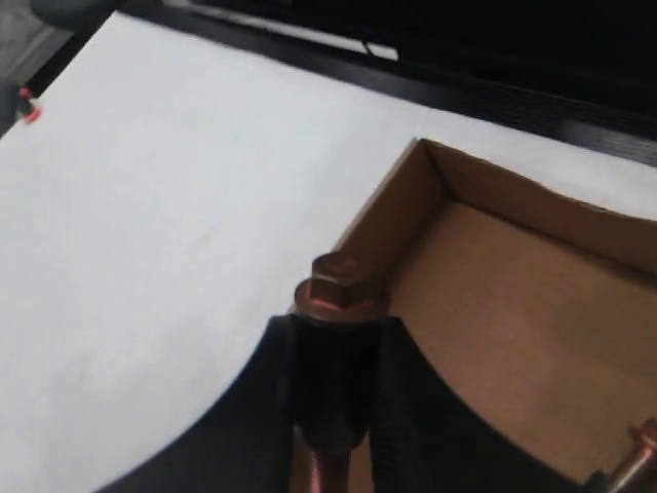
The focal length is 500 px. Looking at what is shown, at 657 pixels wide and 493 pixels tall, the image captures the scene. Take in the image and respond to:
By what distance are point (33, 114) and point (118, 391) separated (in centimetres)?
34.3

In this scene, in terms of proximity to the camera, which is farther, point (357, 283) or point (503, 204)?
point (503, 204)

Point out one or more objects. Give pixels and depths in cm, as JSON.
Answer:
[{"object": "copper bolt", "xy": [339, 292], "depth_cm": 10.5}, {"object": "box", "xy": [514, 299], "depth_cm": 22.5}]

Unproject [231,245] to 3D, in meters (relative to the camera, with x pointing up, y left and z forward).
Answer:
(-0.013, 0.062, 0.313)

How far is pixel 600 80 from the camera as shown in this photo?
27.4 cm

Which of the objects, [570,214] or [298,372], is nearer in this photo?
[298,372]

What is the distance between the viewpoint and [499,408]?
8.14 inches

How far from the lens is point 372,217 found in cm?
22.7

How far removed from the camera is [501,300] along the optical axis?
0.744ft

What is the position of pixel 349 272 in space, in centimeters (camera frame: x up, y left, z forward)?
(-1.0, -0.4, 10.7)

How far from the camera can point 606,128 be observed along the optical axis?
257 mm

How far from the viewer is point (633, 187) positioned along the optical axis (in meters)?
0.230

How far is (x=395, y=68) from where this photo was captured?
347 millimetres

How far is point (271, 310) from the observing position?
0.278 m

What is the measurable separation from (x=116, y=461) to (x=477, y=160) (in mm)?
242

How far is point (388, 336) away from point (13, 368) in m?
0.331

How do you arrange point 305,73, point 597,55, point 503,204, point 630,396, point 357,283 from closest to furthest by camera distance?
point 357,283
point 630,396
point 503,204
point 597,55
point 305,73

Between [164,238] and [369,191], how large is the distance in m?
0.147
